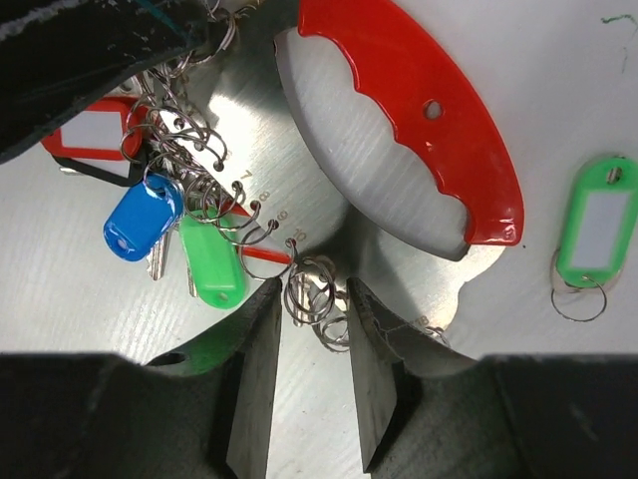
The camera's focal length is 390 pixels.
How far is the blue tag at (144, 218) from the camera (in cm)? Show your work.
Actual size ≈ 2.1 cm
Edges: (121, 199), (163, 234)
Size in pixels = √((163 − 121)² + (234 − 199)²) = 55 px
Distance from the camera = focal length × actual size / size in pixels = 390 × 2.1 / 55 = 14.9 cm
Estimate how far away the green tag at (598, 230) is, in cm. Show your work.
Actual size ≈ 4.9 cm
Edges: (585, 287), (616, 157)
Size in pixels = √((616 − 585)² + (287 − 157)²) = 134 px
Distance from the camera = focal length × actual size / size in pixels = 390 × 4.9 / 134 = 14.3 cm
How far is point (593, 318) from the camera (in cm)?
15.4
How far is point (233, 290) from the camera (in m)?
0.17
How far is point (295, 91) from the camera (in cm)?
13.7
